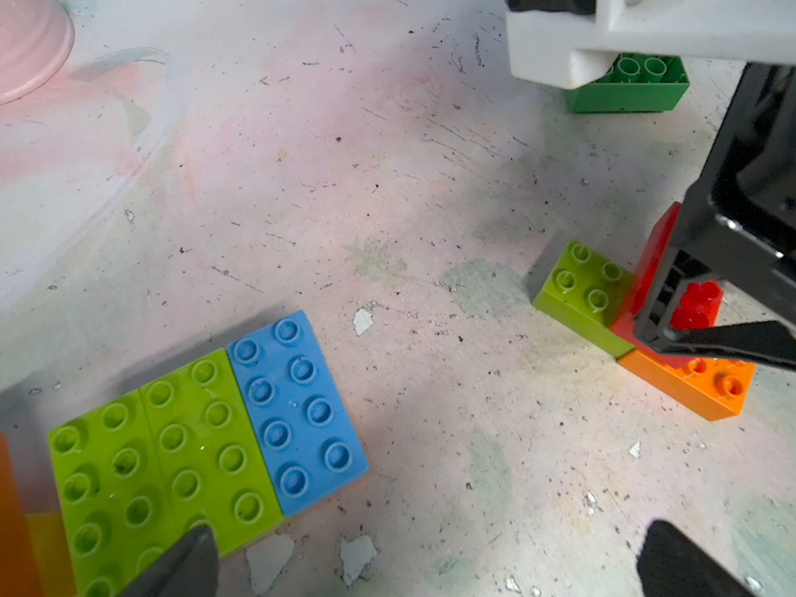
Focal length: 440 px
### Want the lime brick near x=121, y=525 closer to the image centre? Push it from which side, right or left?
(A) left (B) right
(A) left

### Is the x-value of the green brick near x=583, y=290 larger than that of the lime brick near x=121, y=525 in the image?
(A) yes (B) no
(A) yes

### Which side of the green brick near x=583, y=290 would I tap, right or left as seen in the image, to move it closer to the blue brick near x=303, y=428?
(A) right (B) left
(A) right

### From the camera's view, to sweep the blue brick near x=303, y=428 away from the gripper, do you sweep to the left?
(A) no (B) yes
(B) yes

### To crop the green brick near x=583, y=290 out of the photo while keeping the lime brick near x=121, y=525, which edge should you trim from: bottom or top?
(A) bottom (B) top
(B) top

